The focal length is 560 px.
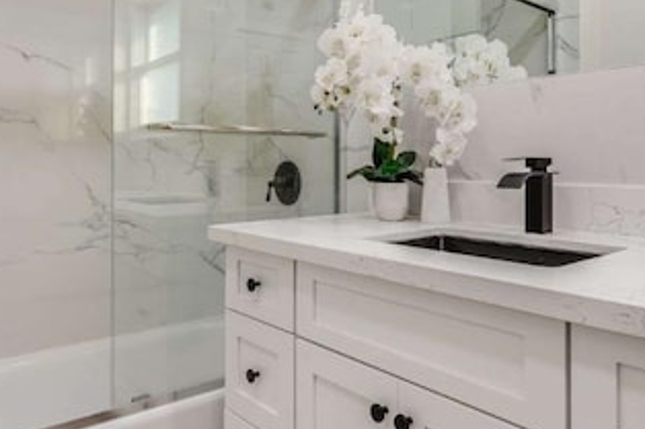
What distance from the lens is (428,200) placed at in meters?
1.45

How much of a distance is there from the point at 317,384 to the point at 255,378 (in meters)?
0.24

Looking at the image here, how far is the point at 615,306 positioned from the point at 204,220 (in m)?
1.47

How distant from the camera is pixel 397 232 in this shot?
128cm

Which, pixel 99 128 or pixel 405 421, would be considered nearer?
pixel 405 421

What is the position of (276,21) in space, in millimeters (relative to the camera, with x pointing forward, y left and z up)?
(1926, 158, 677)

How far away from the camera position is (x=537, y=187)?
1210 mm

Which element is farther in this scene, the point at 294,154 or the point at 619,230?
the point at 294,154

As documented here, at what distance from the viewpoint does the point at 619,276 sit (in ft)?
2.55

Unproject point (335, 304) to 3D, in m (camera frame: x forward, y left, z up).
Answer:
(1.07, -0.03, -0.17)

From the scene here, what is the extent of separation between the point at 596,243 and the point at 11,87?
5.93ft

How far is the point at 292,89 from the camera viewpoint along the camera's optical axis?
1.91m

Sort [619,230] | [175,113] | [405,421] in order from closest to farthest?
1. [405,421]
2. [619,230]
3. [175,113]

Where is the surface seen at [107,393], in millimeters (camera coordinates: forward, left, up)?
(1638, 600, -497)

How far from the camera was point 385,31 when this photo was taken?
4.54ft

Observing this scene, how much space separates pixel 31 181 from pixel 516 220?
156cm

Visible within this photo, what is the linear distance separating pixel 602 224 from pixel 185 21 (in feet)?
4.69

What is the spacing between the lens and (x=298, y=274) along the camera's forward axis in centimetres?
116

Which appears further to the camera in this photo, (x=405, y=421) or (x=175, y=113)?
(x=175, y=113)

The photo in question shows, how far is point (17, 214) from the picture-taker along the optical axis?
1.91 m

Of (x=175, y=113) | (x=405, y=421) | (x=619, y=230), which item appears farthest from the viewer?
(x=175, y=113)

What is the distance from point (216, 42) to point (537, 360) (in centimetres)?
153

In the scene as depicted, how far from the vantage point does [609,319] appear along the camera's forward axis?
2.10ft
